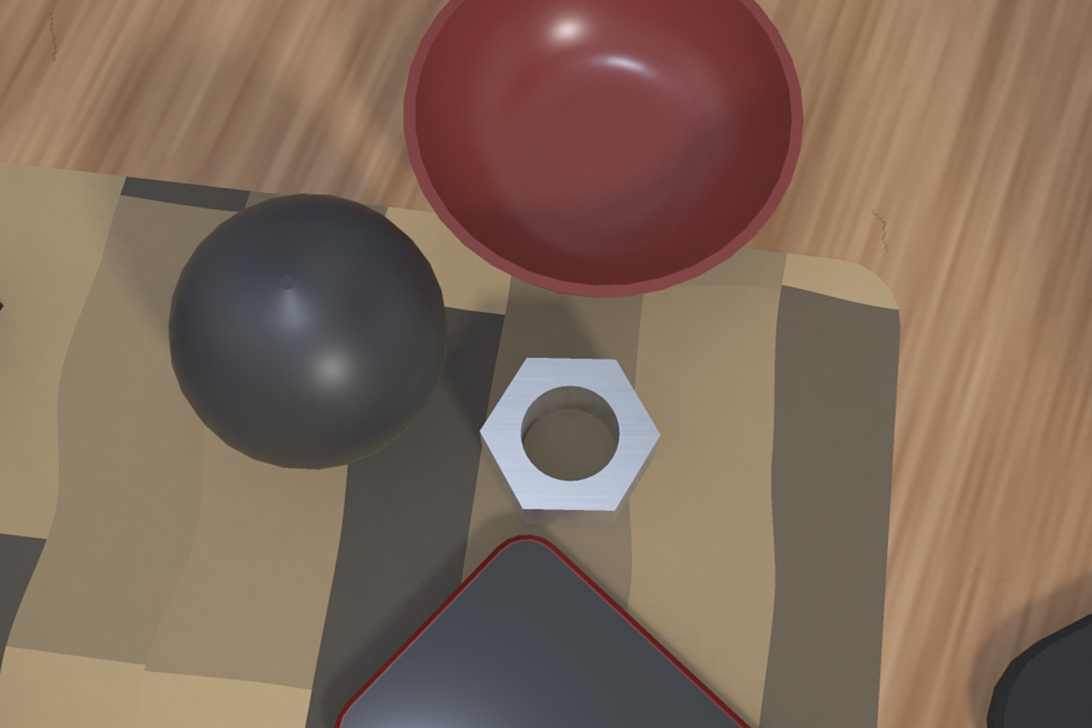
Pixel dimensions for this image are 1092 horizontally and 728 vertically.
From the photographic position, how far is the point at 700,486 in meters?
0.393

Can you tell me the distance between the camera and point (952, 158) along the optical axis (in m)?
0.421

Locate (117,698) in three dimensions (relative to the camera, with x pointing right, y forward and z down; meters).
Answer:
(-0.105, 0.376, 0.082)

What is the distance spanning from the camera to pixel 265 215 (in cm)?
35.1

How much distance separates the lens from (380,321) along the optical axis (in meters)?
0.344

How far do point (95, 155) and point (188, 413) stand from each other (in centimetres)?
8.0

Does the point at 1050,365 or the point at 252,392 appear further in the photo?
the point at 1050,365

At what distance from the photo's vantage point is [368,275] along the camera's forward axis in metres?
0.344

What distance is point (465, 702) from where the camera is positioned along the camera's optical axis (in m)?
0.368

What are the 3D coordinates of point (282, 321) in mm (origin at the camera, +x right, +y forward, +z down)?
(-58, 337, -9)

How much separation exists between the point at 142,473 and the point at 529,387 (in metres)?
0.103

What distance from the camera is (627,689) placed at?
36.9 cm

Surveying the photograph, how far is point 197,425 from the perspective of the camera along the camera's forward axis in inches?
15.66

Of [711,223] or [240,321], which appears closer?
[240,321]

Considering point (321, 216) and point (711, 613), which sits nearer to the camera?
point (321, 216)

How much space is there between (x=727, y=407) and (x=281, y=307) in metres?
0.125

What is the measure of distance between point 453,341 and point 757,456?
3.35 inches
